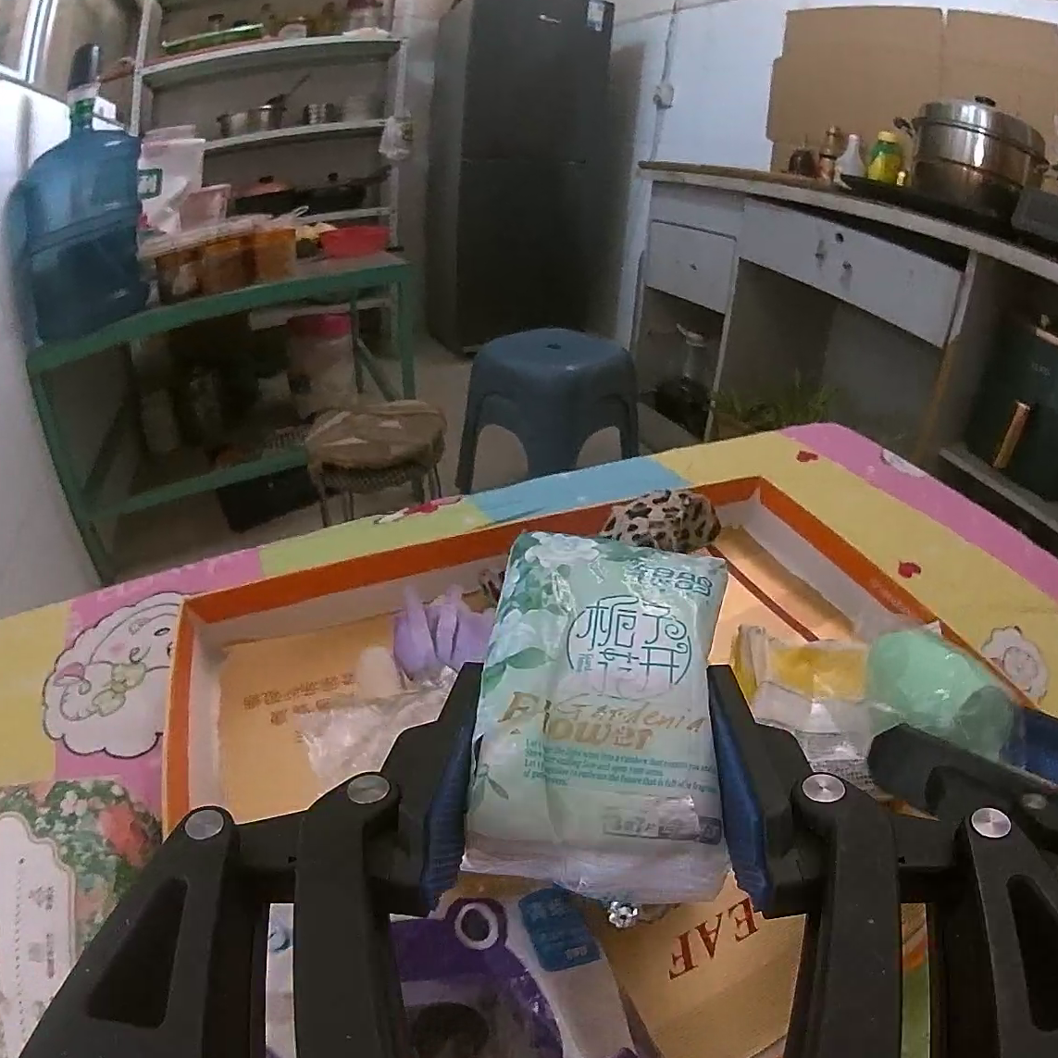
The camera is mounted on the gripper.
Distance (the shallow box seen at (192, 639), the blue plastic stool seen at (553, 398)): 83 cm
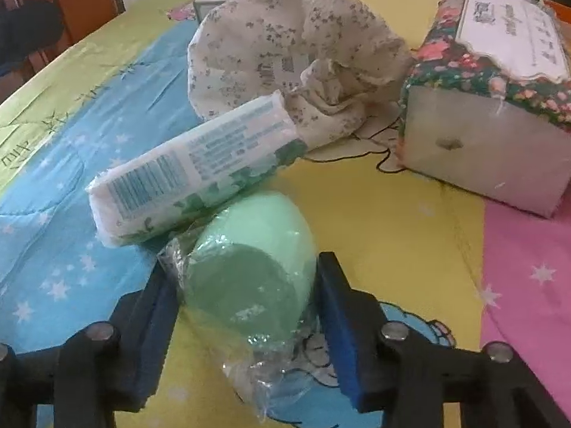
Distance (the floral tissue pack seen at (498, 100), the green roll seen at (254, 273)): 11 cm
